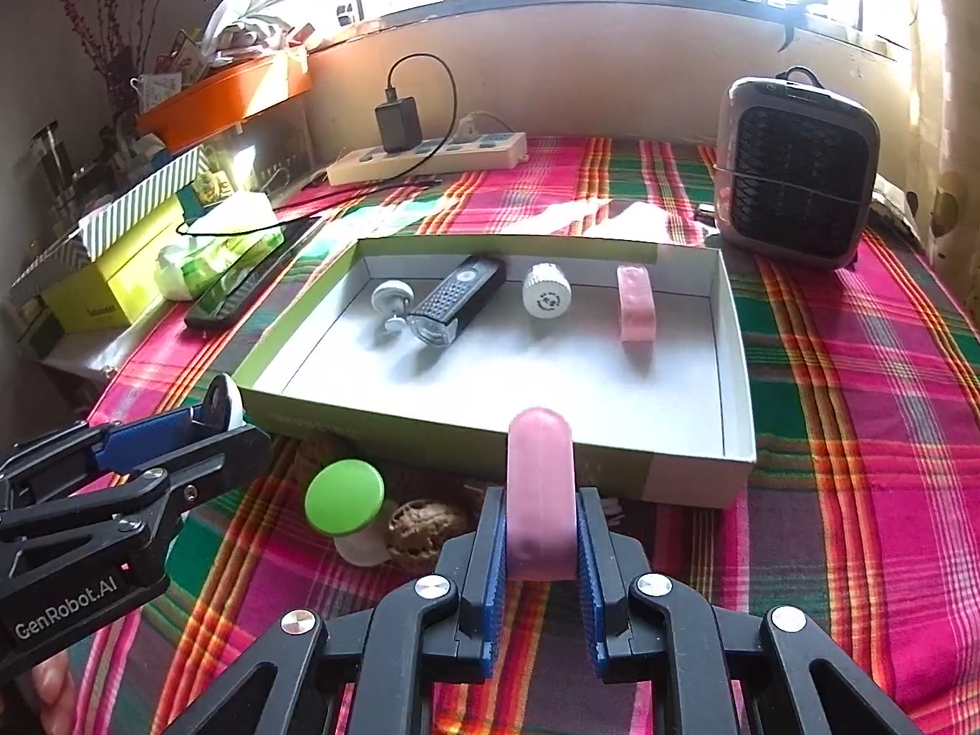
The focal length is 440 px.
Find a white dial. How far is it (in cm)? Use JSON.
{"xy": [547, 290], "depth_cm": 23.4}
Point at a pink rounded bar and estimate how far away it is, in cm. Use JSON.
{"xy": [541, 483], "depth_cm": 10.8}
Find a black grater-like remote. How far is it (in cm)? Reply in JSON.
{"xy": [454, 301], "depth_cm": 23.2}
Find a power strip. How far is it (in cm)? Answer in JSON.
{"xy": [449, 160], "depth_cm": 43.9}
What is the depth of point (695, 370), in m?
0.21
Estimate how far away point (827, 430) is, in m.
0.18
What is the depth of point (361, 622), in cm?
7.0
